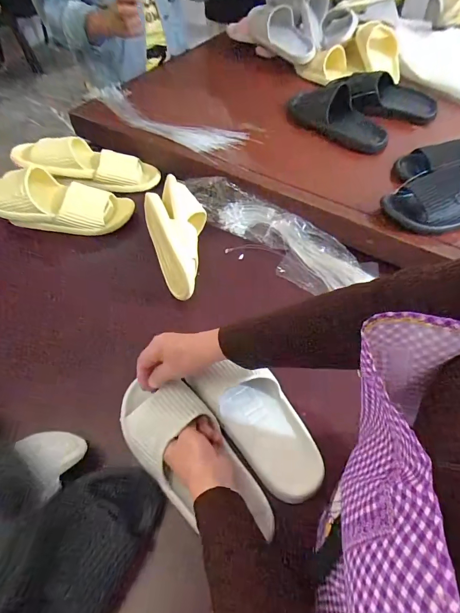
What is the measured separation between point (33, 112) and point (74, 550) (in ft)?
8.60

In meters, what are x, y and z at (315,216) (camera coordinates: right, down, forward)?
(0.168, -0.176, 0.680)

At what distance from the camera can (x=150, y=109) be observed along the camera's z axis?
1.12 metres

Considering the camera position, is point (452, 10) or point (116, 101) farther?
point (452, 10)

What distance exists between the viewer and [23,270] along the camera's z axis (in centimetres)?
69.4

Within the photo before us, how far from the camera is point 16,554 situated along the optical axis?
39.2 centimetres

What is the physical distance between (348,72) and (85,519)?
1279 millimetres

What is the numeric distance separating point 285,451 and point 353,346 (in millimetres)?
181

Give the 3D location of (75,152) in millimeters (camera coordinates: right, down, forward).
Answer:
(-335, -335, 753)

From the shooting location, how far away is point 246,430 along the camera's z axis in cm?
47.7

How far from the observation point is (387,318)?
0.803ft

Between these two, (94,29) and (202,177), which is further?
(94,29)

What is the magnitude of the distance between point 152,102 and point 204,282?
29.19 inches

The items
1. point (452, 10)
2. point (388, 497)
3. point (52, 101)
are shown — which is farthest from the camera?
point (52, 101)

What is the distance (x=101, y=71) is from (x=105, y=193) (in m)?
0.46

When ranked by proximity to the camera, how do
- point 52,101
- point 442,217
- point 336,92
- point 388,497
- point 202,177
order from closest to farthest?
point 388,497 → point 442,217 → point 202,177 → point 336,92 → point 52,101

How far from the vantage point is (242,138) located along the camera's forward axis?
0.82 m

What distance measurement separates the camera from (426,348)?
24.8 cm

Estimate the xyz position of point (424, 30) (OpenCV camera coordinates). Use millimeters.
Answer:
(665, -943, 1182)

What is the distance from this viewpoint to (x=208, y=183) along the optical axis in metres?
0.75

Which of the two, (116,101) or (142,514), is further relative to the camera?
(116,101)

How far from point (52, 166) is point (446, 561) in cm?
85.8

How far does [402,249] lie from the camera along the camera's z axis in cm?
65.4
